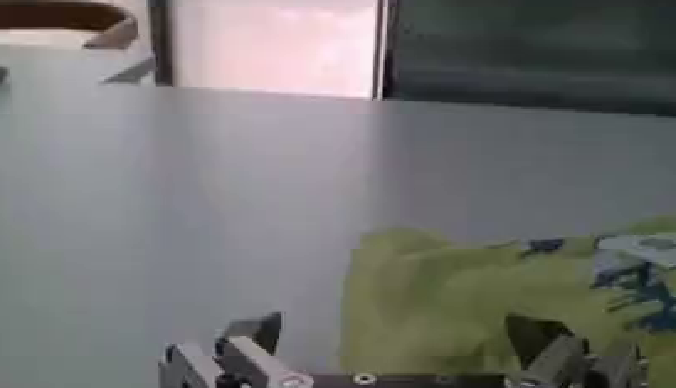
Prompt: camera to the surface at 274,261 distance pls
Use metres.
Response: It's about 0.310 metres away.

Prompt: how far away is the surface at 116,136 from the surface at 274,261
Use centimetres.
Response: Around 25.3 centimetres.

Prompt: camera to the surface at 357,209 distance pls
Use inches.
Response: 14.7 inches from the camera.

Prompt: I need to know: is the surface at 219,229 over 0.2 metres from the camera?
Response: yes

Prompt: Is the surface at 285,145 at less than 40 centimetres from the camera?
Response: no

